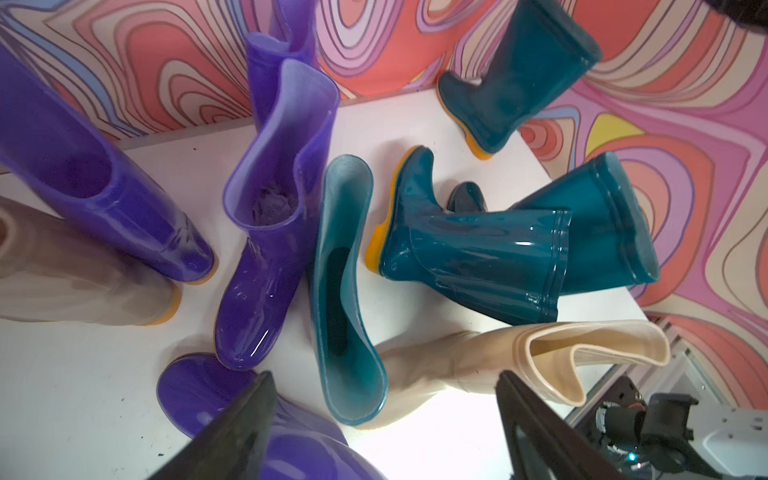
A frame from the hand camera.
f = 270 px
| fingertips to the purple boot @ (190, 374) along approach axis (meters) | 0.155 |
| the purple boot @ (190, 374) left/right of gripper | left |
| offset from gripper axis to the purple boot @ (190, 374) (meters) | 0.233 left; 0.195 down |
